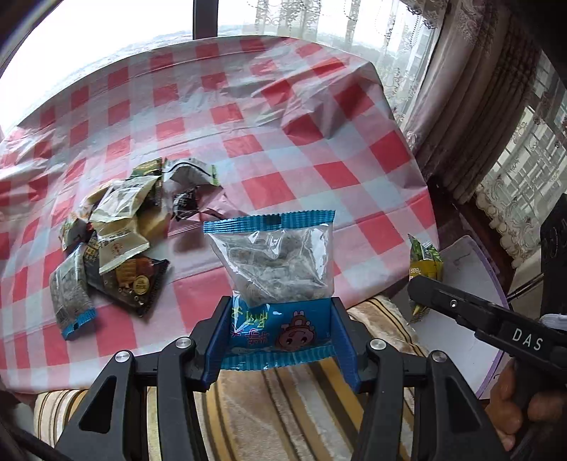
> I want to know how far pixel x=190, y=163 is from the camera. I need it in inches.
9.7
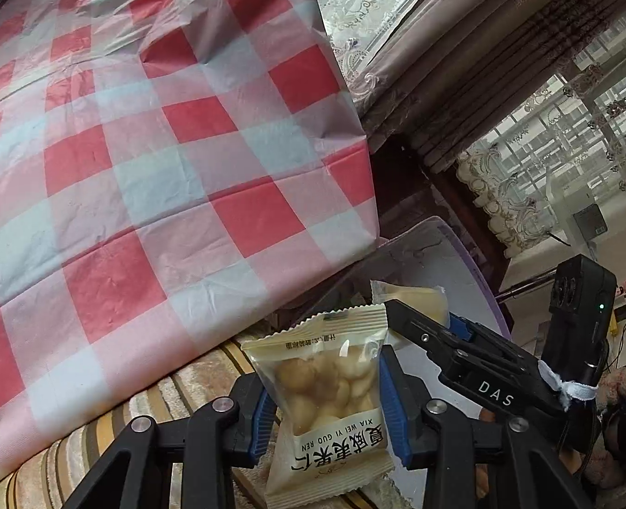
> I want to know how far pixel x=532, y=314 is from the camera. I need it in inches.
46.8
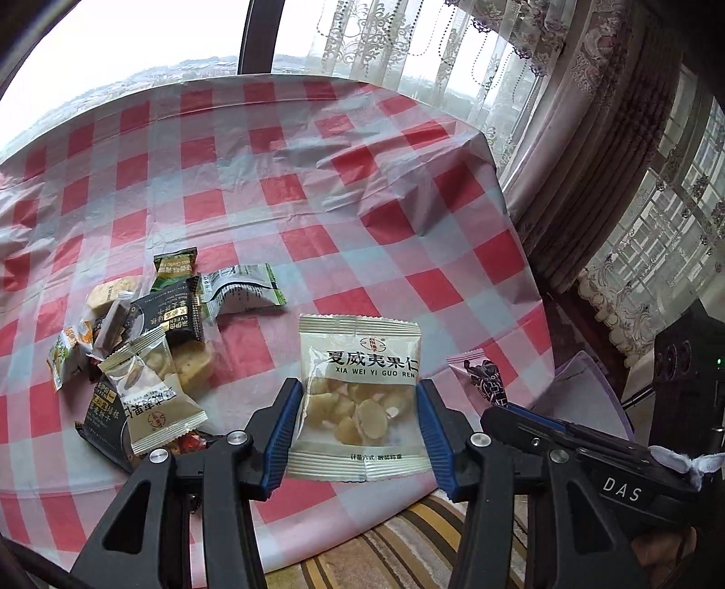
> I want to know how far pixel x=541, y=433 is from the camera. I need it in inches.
4.4
